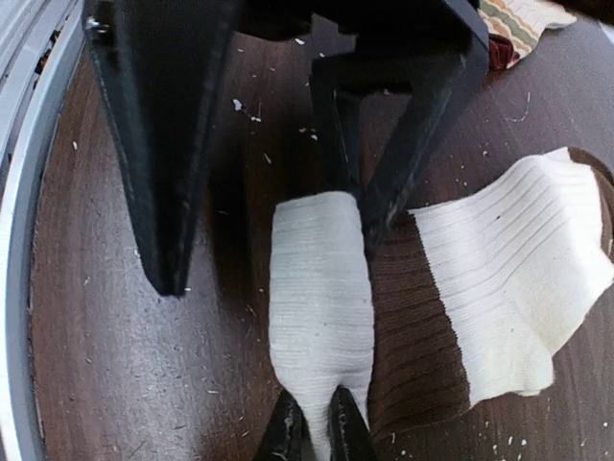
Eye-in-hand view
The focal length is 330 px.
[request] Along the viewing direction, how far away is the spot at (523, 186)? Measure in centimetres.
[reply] That's 12.7cm.
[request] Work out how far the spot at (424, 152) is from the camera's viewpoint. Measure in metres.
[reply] It's about 0.089m away.
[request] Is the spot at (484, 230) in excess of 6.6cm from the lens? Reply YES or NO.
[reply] YES
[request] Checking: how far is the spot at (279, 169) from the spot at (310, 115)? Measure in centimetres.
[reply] The distance is about 3.2cm.
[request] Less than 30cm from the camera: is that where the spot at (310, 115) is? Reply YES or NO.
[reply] YES
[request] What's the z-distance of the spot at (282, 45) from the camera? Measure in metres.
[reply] It's 0.155m away.
